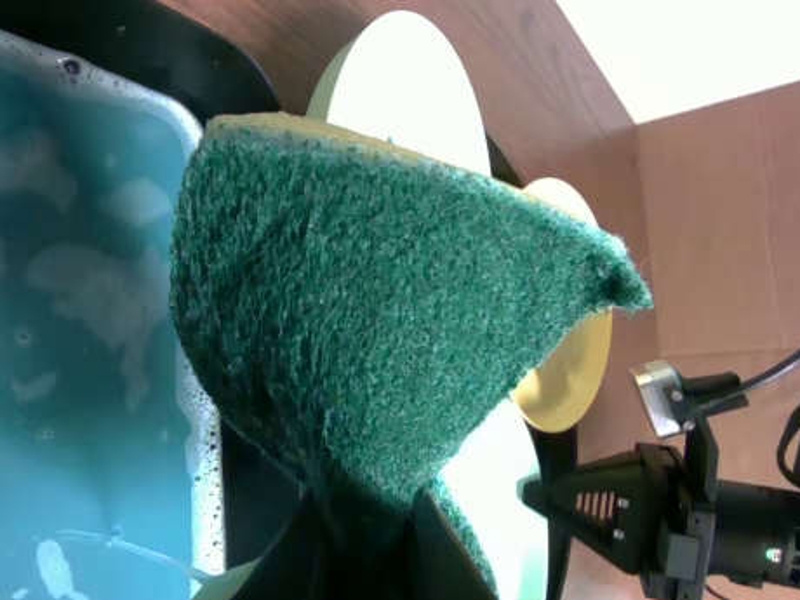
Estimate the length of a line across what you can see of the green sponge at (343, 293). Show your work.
Physical size ≈ 5.2 cm
Opposite edges: (220, 408), (472, 174)
Apparent size = √((472 - 220)² + (408 - 174)²) = 344 px
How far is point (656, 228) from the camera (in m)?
0.930
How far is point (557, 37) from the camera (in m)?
0.642
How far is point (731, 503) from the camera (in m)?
0.331
